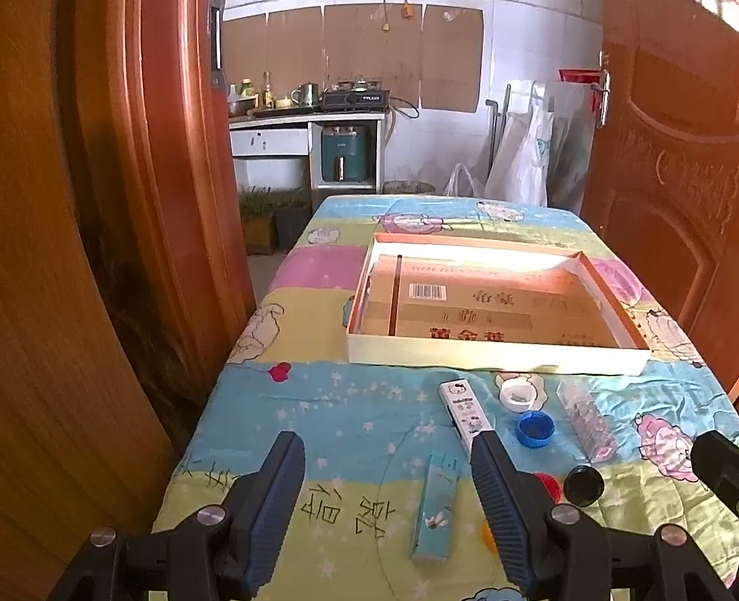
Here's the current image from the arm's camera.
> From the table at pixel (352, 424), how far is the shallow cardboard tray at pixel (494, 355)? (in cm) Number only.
13.9
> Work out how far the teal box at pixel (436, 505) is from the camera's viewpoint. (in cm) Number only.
21.8
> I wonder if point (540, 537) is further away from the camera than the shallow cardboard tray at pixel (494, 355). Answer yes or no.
no
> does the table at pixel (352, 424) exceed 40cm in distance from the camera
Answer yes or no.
no
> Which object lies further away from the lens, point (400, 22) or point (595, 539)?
point (400, 22)
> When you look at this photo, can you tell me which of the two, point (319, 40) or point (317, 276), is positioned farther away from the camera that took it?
point (319, 40)
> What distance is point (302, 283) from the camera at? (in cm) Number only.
47.1
